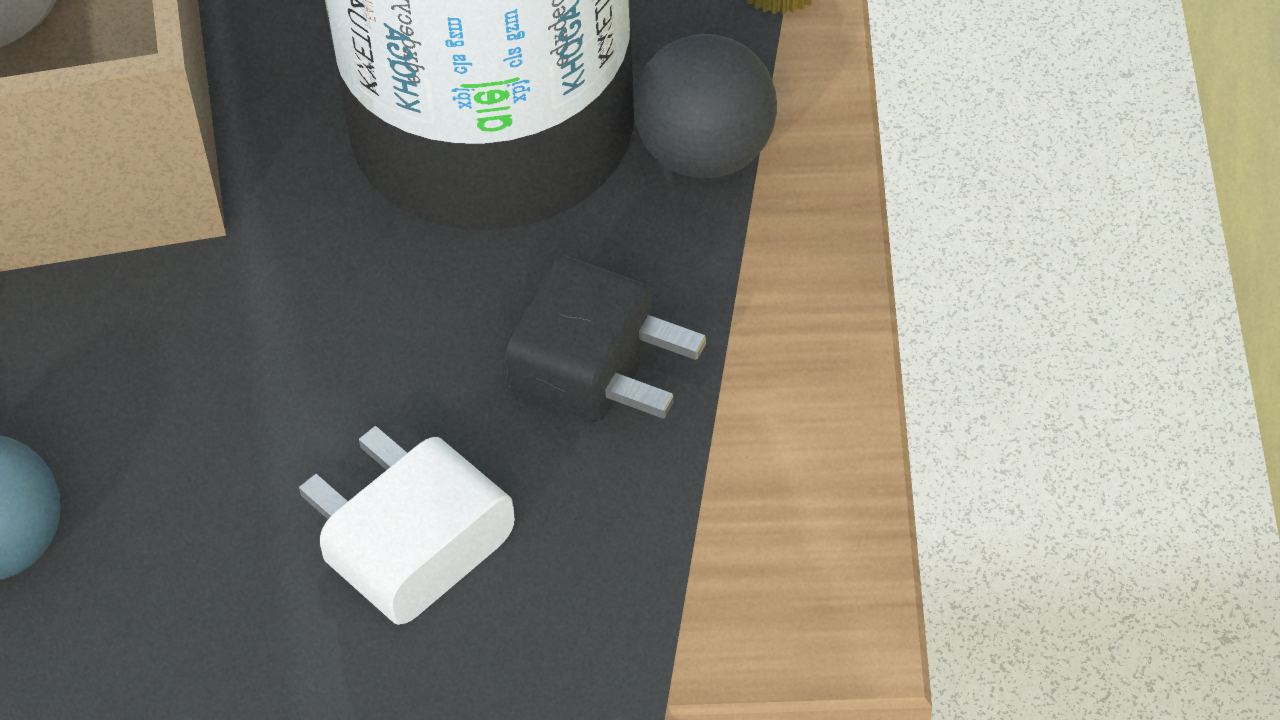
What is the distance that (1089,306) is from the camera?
5.418 feet

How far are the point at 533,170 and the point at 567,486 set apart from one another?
0.322ft

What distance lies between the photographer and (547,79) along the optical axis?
0.777 m

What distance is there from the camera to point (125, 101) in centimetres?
77.1

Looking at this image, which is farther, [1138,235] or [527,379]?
[1138,235]

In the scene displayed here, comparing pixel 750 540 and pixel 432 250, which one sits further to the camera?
pixel 432 250

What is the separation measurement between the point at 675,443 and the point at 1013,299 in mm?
908

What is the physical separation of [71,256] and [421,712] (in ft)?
0.623

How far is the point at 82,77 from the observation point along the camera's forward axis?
763 millimetres

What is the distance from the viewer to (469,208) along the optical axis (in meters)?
0.815

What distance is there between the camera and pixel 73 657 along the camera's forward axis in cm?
74.2

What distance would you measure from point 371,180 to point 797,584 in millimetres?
189

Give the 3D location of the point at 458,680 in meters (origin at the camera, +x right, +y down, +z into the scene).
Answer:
(-0.048, 0.085, 0.734)

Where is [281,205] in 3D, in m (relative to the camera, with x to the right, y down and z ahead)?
(-0.108, -0.047, 0.831)

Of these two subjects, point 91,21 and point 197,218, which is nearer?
point 197,218

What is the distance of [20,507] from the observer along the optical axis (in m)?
0.732

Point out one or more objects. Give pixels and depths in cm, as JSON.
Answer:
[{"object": "ball", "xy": [705, 106], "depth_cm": 79.9}]

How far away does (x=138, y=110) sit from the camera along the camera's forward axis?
774 millimetres
